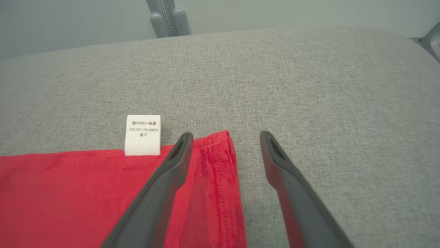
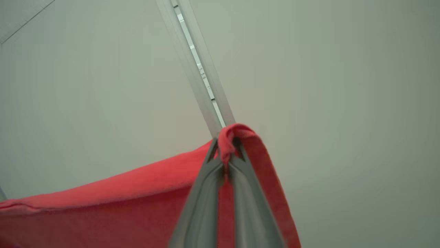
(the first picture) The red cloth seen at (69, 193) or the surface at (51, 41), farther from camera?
The surface at (51, 41) is farther.

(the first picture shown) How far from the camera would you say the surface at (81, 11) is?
About 414 millimeters from the camera.

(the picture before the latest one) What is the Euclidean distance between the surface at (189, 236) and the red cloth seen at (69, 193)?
Around 101 millimeters, point to point.

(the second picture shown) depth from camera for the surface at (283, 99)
Roughly 390 millimeters from the viewpoint.

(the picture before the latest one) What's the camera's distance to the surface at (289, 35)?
The depth is 212 millimeters.

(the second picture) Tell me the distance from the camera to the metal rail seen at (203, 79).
Looks like 408 millimeters.

